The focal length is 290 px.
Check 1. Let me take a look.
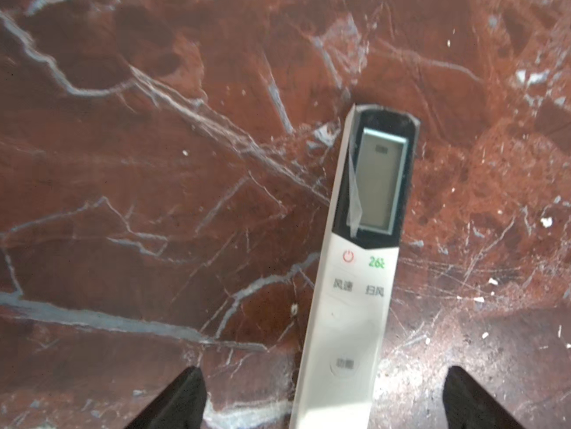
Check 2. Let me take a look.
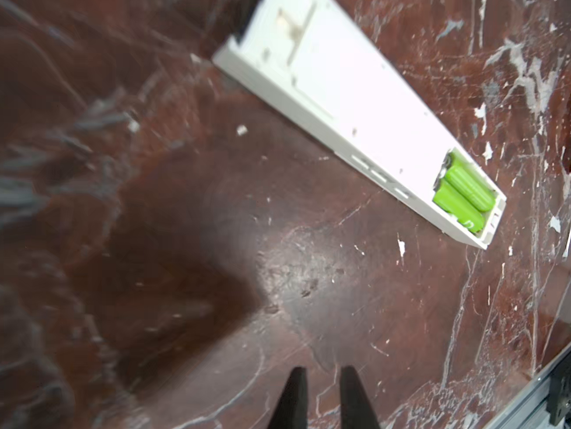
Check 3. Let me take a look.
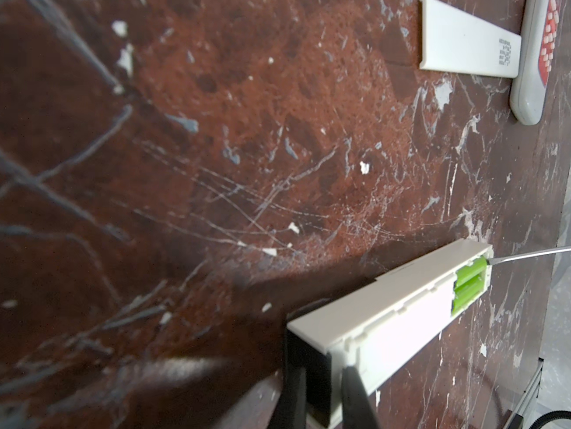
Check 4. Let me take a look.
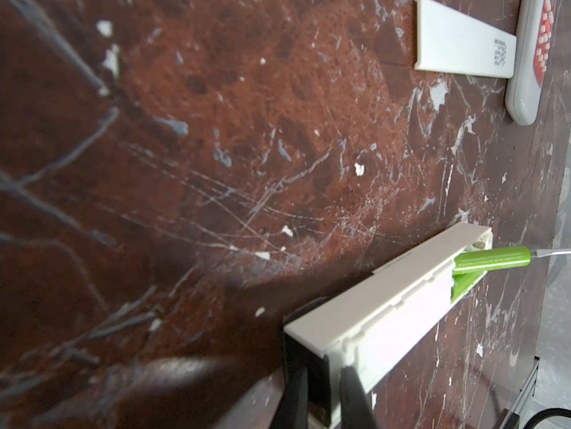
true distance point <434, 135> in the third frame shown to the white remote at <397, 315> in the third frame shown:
9.9 centimeters
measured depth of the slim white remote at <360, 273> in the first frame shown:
11.7 centimeters
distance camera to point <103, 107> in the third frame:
6.7 centimeters
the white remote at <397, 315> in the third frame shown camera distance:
10.6 centimeters
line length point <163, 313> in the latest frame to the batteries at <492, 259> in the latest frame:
15.9 centimeters
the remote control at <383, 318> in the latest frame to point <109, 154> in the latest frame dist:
9.3 centimeters
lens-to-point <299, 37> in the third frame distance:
9.3 centimeters
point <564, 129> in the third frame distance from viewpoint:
40.6 centimeters
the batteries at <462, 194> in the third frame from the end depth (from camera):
12.8 centimeters
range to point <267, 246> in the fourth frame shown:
9.6 centimeters
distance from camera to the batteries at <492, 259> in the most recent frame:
14.7 centimeters
